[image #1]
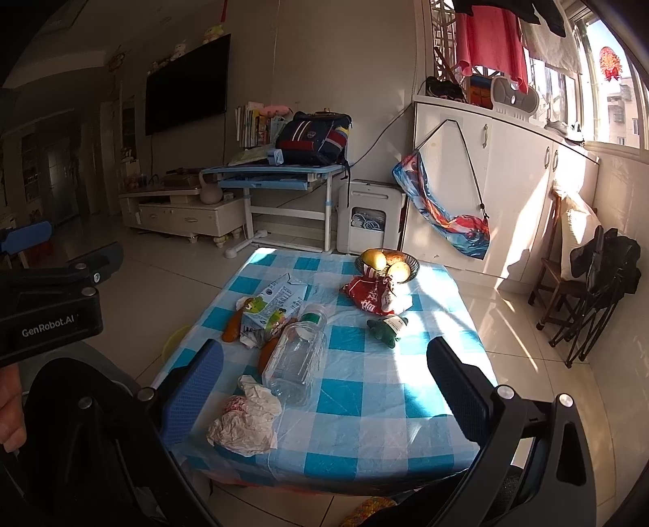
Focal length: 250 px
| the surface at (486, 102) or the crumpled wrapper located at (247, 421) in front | crumpled wrapper located at (247, 421) |
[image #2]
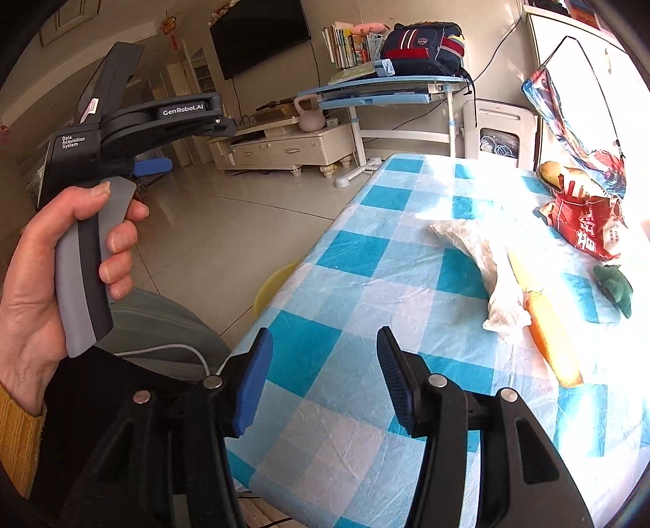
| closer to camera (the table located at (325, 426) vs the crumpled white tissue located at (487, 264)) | table |
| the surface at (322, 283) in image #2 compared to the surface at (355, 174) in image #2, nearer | surface at (322, 283) in image #2 |
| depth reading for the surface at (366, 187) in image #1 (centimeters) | 128.6 |
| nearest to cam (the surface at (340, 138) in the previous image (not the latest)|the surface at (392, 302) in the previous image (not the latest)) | surface at (392, 302) in the previous image (not the latest) |
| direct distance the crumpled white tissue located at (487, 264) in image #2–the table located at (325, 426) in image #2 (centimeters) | 16.1 |
